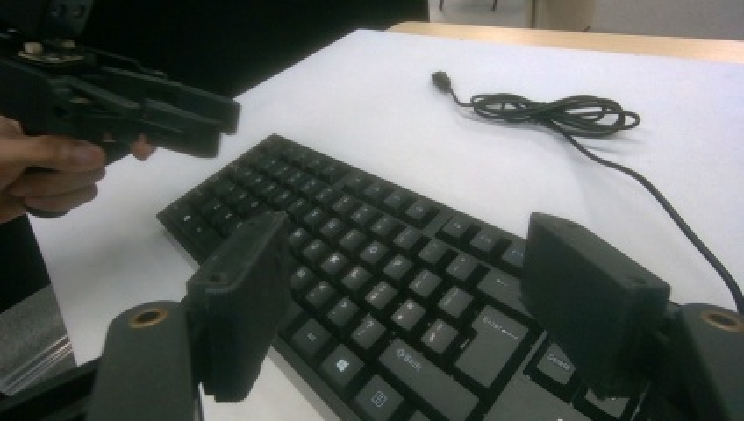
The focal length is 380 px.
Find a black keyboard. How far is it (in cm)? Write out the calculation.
Location: (411, 339)
Edges: (318, 392), (497, 229)
Apparent size = sqrt((497 - 318)^2 + (392 - 229)^2) = 242 px
Real size ≈ 12.5 cm
Distance = focal length * real size / apparent size = 380 * 12.5 / 242 = 19.6 cm
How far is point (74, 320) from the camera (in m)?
0.268
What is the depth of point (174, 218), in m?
0.301
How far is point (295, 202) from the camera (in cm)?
27.0
